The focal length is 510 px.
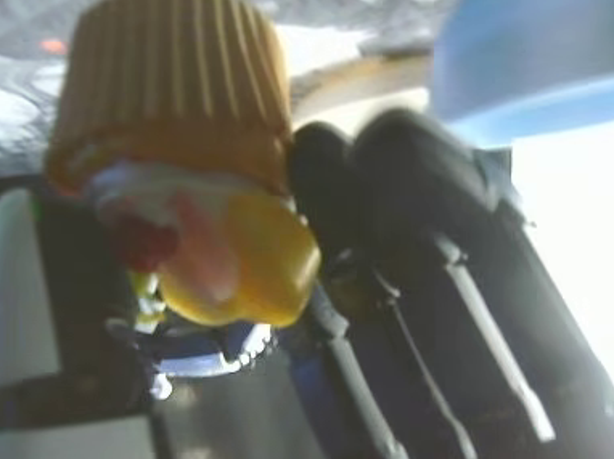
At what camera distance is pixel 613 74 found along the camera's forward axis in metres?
0.15

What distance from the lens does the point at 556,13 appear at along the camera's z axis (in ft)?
0.53

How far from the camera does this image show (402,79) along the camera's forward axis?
0.996 ft

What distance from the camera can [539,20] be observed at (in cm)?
16.4
